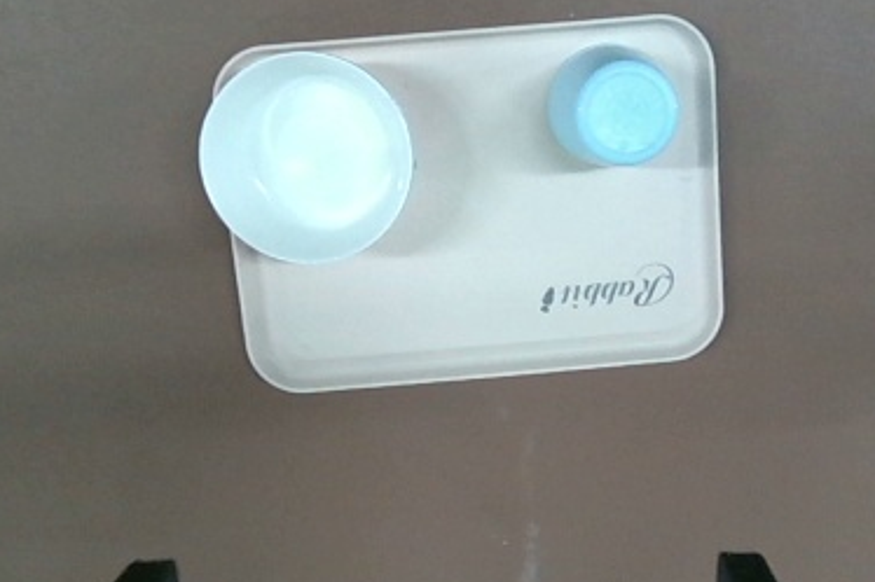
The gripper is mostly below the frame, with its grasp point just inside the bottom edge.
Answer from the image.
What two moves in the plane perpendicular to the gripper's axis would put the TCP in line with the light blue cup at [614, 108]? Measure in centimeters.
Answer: right by 6 centimeters, up by 10 centimeters
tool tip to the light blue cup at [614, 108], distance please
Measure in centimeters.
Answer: 34 centimeters
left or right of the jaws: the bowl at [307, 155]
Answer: left
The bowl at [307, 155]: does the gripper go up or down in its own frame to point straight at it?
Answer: up
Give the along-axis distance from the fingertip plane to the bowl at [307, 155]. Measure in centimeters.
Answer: 39 centimeters
